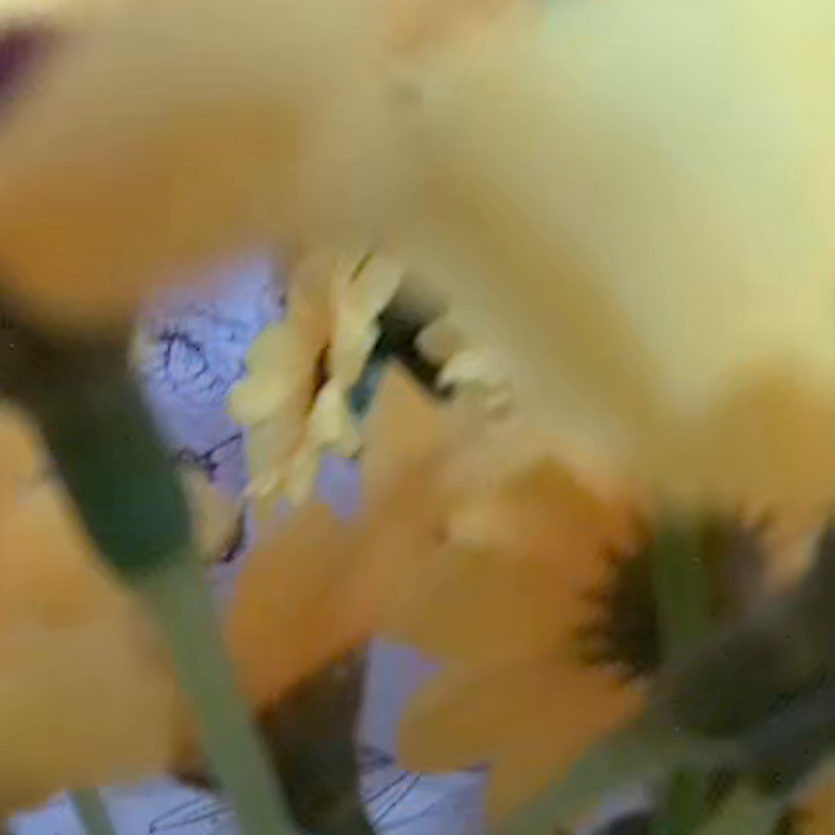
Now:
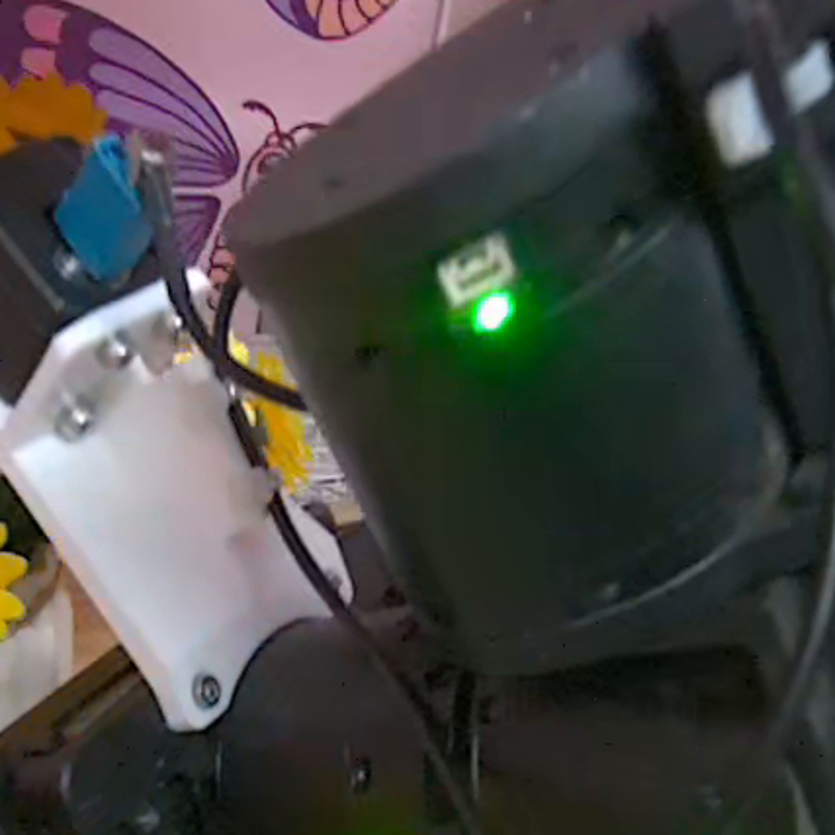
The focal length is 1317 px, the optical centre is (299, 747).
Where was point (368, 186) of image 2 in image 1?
moved
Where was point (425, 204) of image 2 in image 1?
moved
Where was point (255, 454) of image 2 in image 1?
out of view
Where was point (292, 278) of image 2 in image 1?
moved
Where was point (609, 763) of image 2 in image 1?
out of view
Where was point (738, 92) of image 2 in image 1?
moved
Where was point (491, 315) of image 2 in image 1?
out of view
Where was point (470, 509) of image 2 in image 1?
moved
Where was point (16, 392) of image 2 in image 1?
out of view
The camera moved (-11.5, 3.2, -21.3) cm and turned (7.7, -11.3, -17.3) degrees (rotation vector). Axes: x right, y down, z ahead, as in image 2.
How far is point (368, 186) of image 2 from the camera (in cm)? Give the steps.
Same point in image 1: it moved, so can't triangulate
Depth by eye ≈ 13.5 cm
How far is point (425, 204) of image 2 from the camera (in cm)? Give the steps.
Same point in image 1: it moved, so can't triangulate
Depth by eye ≈ 13.0 cm
